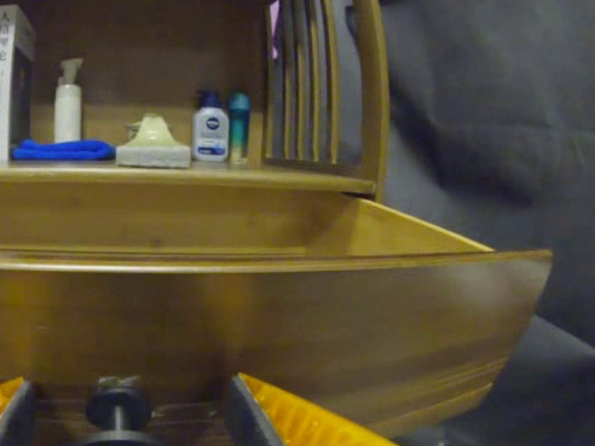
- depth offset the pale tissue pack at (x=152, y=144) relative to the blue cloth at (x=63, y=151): -100 mm
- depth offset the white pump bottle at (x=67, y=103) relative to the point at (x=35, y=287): 391 mm
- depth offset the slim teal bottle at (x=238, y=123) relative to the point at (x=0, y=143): 270 mm
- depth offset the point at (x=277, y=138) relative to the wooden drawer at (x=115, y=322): 531 mm
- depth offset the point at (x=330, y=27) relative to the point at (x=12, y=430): 375 mm
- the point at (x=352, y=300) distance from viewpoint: 162 mm
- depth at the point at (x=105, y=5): 525 mm
